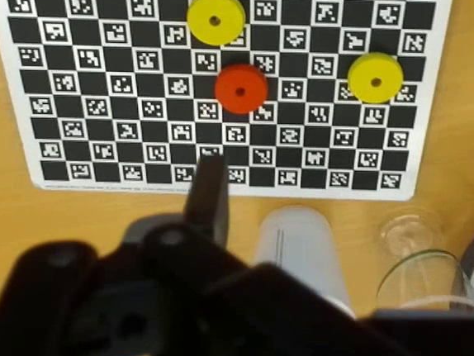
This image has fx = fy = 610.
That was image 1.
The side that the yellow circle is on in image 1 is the right.
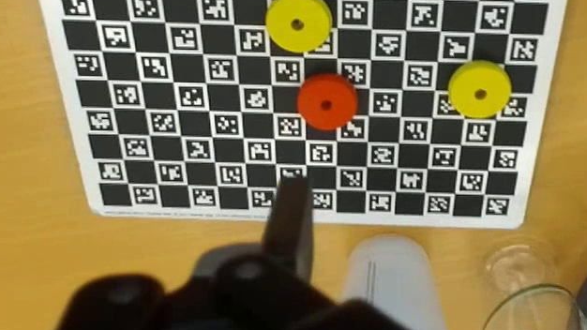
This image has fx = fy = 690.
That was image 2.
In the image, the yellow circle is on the right.
